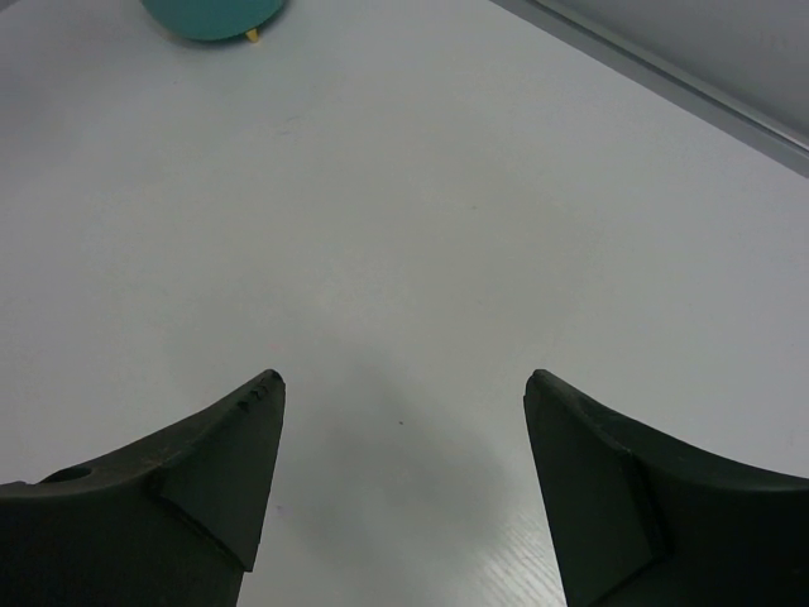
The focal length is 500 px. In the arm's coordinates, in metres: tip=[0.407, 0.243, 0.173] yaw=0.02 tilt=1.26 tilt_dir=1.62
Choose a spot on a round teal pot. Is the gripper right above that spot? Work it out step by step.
Round teal pot: pixel (195, 19)
Where the gripper would land: (429, 458)
Offset right in the image: about -0.194 m
Offset up in the image: about 0.363 m
Image right, in the arm's axes = (cos(yaw), sin(yaw)) = (cos(0.02), sin(0.02)) = (1.000, 0.020)
Image up, in the arm's axes = (-sin(yaw), cos(yaw)) = (-0.020, 1.000)
Move = offset right * image right + offset up * image up = -0.194 * (1.000, 0.020) + 0.363 * (-0.020, 1.000) = (-0.201, 0.359) m
New position = tip + move = (0.407, 0.243) + (-0.201, 0.359) = (0.206, 0.602) m
Length of the move = sqrt((-0.201)^2 + 0.359^2) = 0.411 m
Lined up (within 0.02 m)? 0.411 >= 0.02, so no
